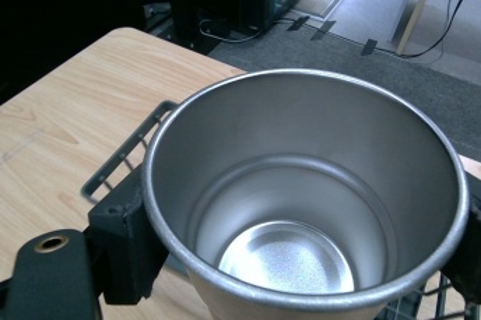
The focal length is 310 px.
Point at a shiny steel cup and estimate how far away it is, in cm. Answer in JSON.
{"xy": [306, 192], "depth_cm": 11.6}
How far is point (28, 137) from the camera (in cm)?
34.2
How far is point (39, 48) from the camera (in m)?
1.037
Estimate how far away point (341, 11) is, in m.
1.699
